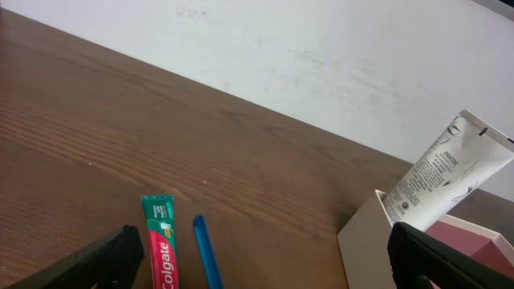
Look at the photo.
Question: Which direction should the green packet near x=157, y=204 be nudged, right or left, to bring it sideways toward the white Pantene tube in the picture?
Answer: Right

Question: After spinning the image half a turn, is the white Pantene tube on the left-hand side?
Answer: Yes

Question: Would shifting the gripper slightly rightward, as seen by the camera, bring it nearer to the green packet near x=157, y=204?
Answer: No

